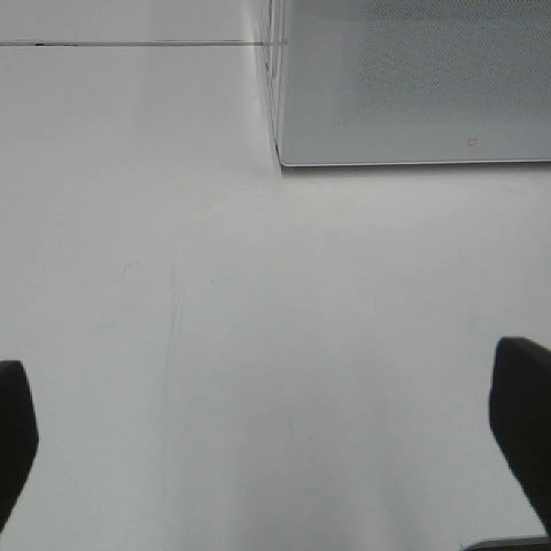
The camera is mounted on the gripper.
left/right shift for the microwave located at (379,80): 10.2 cm to the right
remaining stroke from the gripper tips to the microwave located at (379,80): 39.3 cm
